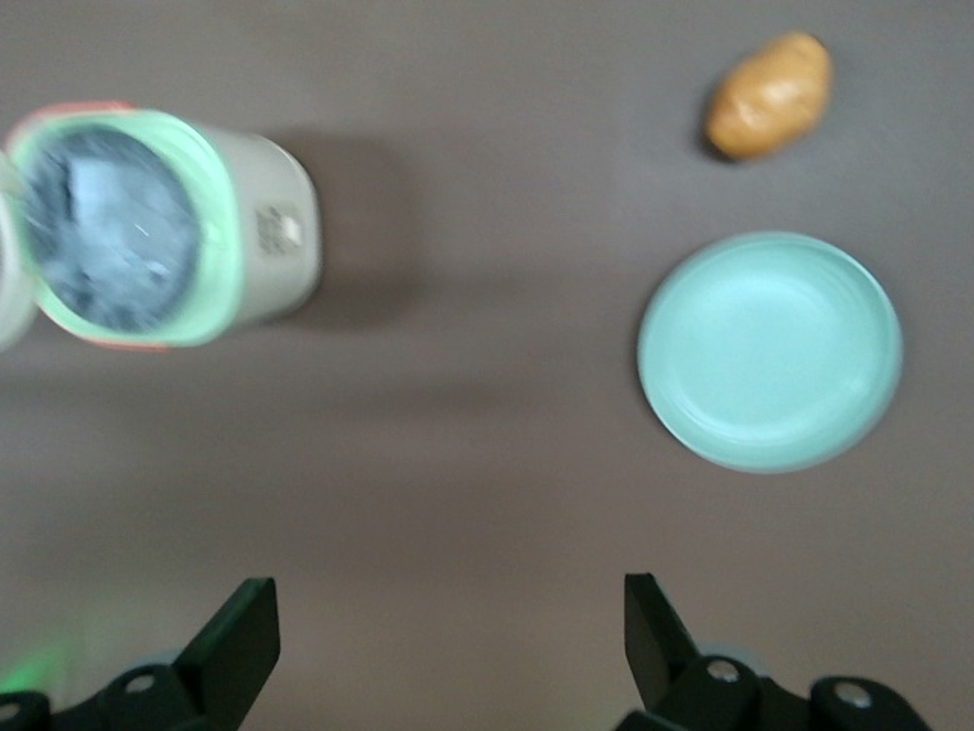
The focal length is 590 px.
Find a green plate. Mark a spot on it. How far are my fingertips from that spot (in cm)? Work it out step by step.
Where the fingertips would meet: at (457, 568), depth ≈ 15.5 cm
Green plate: at (769, 349), depth ≈ 48.9 cm
Forward = object depth - fingertip depth = 48.9 - 15.5 = 33.4 cm
Right of the fingertips ≈ 24.0 cm
Down from the fingertips ≈ -6.8 cm
Total distance = √(forward² + right² + down²) = √(33.4² + 24.0² + (-6.8)²) = 41.7 cm
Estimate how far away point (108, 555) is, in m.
0.701
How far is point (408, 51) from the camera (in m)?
0.495
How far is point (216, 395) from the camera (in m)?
0.616
